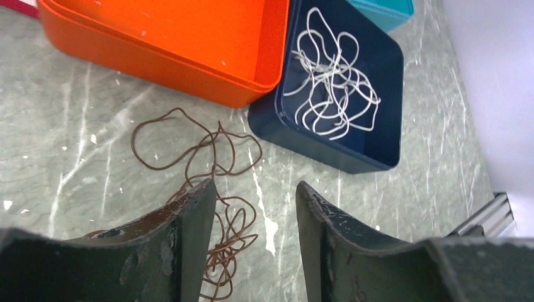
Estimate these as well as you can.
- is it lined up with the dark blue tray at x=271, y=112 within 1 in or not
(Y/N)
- N
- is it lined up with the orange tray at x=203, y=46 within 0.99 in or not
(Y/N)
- N
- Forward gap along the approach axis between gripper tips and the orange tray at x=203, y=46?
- About 17.5 cm, forward only.
